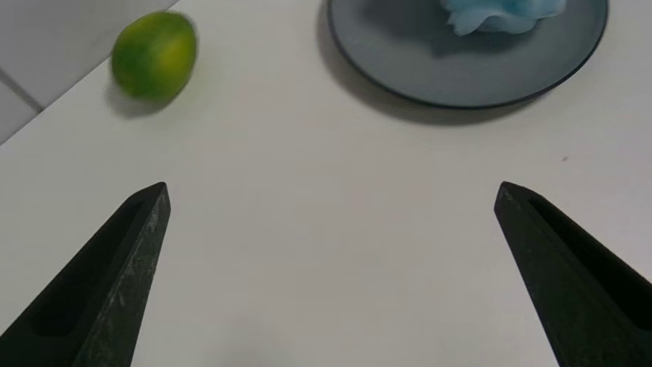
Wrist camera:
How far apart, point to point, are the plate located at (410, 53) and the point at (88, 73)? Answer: 31.3 cm.
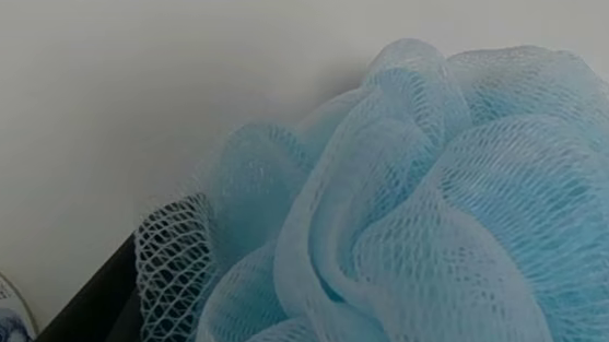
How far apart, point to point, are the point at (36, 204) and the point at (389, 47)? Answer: 12.4 cm.
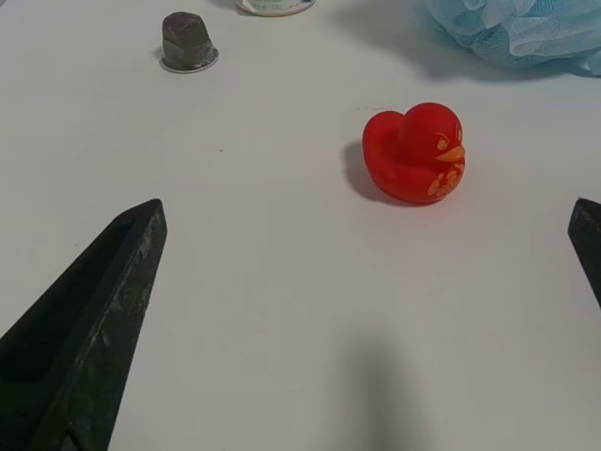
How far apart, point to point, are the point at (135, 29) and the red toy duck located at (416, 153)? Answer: 24.7 cm.
